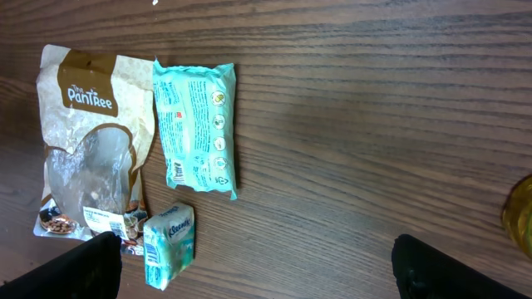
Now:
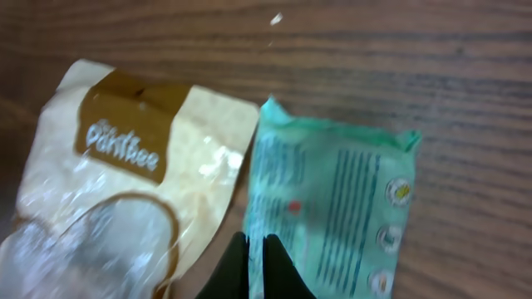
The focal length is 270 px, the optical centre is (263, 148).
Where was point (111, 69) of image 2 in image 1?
[68, 49]
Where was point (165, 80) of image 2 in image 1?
[104, 51]
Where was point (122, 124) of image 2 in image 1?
[85, 85]
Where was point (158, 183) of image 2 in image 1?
[116, 116]
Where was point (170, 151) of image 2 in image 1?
[115, 96]
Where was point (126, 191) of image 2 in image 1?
[101, 123]
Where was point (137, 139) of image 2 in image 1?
[96, 93]
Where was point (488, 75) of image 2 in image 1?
[269, 23]
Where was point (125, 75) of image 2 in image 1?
[77, 53]
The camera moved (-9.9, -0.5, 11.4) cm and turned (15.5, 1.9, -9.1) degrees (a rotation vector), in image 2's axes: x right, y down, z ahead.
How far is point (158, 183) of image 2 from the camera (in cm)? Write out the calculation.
Same point in image 1: (116, 116)
Lens distortion: small
Corrected for the turn = (116, 116) rotated by (-15.5, -1.9, 9.1) degrees = (106, 165)
Shift in x = 106 - 158 = -52 px
Pixels from centre = 106 - 263 = -157 px
Depth = (focal length * move right - pixels from centre * move ahead) / shift = (270 * (-9.9) - (-157) * 11.4) / (-52) = (-2673 - (-1789.8)) / (-52) = -883.2 / (-52) = 17.0 cm
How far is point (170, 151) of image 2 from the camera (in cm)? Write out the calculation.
Same point in image 1: (115, 96)
Lens distortion: small
Corrected for the turn = (115, 96) rotated by (-15.5, -1.9, 9.1) degrees = (112, 146)
Shift in x = 112 - 170 = -58 px
Pixels from centre = 112 - 263 = -151 px
Depth = (focal length * move right - pixels from centre * move ahead) / shift = (270 * (-9.9) - (-151) * 11.4) / (-58) = (-2673 - (-1721.4)) / (-58) = -951.6 / (-58) = 16.4 cm
